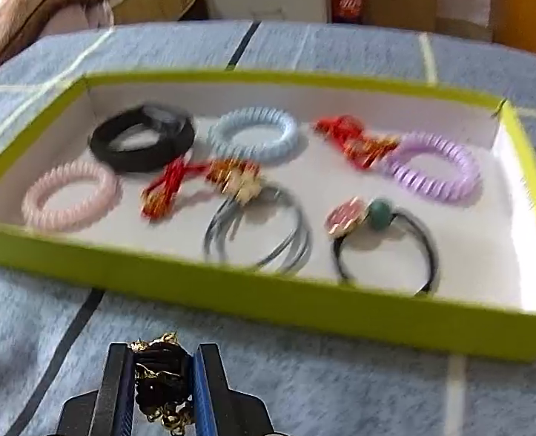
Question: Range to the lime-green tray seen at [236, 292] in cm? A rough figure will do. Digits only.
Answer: 16

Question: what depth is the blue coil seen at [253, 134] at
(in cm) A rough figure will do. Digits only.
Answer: 27

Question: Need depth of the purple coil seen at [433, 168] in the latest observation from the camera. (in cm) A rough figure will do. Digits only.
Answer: 24

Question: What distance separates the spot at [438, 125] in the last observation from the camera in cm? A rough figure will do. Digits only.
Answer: 26

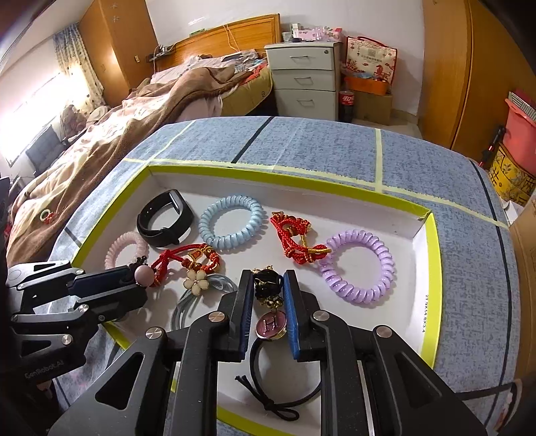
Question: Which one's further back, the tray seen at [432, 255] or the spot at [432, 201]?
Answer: spot at [432, 201]

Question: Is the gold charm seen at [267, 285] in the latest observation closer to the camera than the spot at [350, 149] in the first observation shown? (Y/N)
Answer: Y

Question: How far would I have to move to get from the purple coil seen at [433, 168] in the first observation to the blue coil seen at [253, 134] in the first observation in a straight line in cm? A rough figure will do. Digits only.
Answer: 11

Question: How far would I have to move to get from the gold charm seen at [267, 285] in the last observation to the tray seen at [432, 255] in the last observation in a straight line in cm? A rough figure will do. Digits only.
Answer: 11

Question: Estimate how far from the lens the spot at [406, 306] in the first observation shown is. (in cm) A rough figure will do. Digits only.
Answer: 15

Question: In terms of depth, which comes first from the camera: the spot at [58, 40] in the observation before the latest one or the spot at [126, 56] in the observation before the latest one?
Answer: spot at [126, 56] in the observation before the latest one

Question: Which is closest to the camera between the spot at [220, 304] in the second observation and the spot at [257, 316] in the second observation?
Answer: spot at [220, 304] in the second observation

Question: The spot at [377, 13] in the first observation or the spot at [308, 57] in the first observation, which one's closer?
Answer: spot at [308, 57] in the first observation

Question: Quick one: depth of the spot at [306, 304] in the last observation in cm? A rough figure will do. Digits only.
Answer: 9

